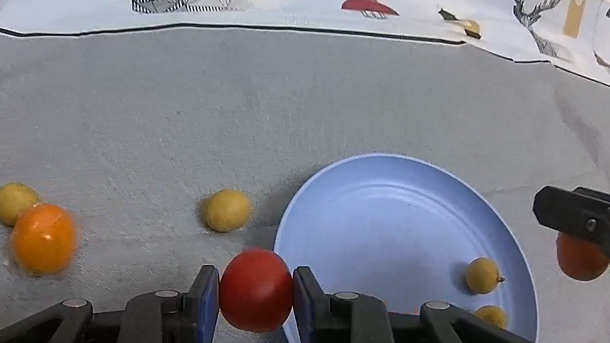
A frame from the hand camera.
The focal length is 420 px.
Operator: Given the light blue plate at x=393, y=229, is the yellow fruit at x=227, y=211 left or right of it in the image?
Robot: left
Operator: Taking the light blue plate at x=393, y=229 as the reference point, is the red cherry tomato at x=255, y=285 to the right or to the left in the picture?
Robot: left
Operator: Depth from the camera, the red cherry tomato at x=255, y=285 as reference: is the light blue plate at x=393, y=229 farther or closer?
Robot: farther
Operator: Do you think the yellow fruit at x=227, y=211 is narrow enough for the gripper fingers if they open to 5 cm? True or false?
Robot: true
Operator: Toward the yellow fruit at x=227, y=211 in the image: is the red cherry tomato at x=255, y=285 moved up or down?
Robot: up
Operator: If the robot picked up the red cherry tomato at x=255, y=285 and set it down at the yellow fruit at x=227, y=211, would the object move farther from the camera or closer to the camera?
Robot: farther
